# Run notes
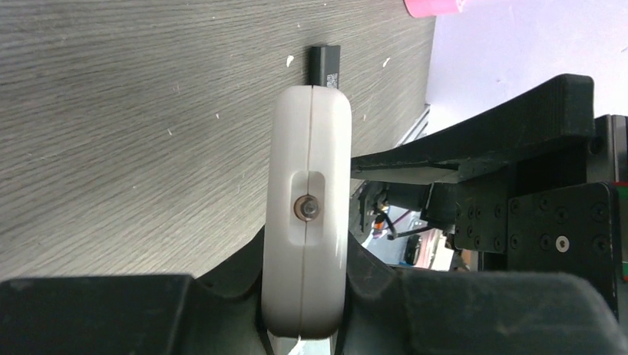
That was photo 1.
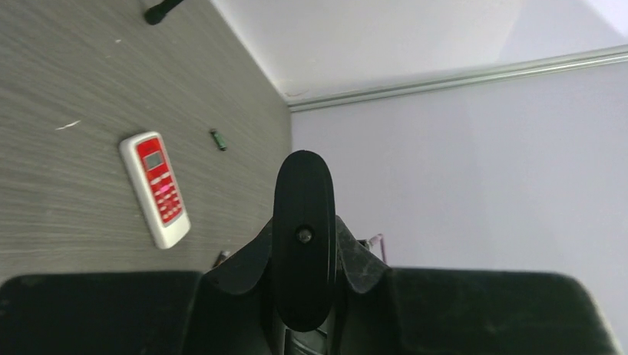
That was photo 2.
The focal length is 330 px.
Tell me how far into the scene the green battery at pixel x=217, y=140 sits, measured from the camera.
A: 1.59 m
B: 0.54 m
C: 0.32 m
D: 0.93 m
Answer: B
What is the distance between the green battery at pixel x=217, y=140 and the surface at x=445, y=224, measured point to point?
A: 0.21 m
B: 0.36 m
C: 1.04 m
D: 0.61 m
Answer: D
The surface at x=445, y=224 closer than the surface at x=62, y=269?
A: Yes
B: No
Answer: B
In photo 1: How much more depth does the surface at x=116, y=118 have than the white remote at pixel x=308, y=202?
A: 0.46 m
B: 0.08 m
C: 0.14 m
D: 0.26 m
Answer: B
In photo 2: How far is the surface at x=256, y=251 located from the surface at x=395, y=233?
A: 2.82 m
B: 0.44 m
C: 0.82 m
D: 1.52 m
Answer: C
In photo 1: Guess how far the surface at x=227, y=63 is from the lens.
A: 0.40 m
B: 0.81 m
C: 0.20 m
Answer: C
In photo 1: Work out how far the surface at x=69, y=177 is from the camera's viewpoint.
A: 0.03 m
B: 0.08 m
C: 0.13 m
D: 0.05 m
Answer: C
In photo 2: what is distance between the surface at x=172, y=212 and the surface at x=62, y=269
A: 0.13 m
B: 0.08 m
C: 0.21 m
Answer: A
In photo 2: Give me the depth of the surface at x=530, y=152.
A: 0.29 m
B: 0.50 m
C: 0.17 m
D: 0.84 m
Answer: D
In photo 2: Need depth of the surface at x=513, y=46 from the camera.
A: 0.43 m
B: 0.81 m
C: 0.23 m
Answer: B
